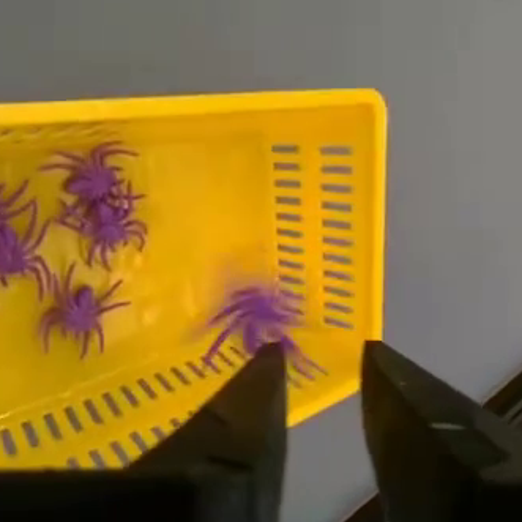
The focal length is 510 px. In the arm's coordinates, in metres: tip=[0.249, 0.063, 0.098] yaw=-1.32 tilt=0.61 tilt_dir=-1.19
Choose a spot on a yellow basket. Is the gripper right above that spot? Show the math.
Yellow basket: at (106, 270)
Where the gripper would land: (143, 265)
Offset right in the image ≈ -0.015 m
Offset up in the image ≈ 0.000 m
Image right, in the arm's axes = (cos(yaw), sin(yaw)) = (cos(-1.32), sin(-1.32)) = (0.248, -0.969)
Image up, in the arm's axes = (-sin(yaw), cos(yaw)) = (0.969, 0.248)
Move = offset right × image right + offset up × image up = -0.015 × (0.248, -0.969) + 0.000 × (0.969, 0.248) = (-0.004, 0.015) m
Goal = tip + move = (0.249, 0.063) + (-0.004, 0.015) = (0.245, 0.078) m
Distance to move = √((-0.004)² + 0.015²) = 0.016 m
Lined up (within 0.02 m)? 0.016 < 0.02, so yes
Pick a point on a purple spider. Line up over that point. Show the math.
Purple spider: at (256, 322)
Where the gripper would land: (143, 265)
Offset right in the image ≈ 0.049 m
Offset up in the image ≈ -0.033 m
Image right, in the arm's axes = (cos(yaw), sin(yaw)) = (cos(-1.32), sin(-1.32)) = (0.248, -0.969)
Image up, in the arm's axes = (-sin(yaw), cos(yaw)) = (0.969, 0.248)
Move = offset right × image right + offset up × image up = 0.049 × (0.248, -0.969) + (-0.033) × (0.969, 0.248) = (-0.020, -0.056) m
Goal = tip + move = (0.249, 0.063) + (-0.020, -0.056) = (0.229, 0.007) m
Distance to move = √((-0.020)² + (-0.056)²) = 0.059 m
Lined up before the move (within 0.02 m)? 0.059 ≥ 0.02, so no
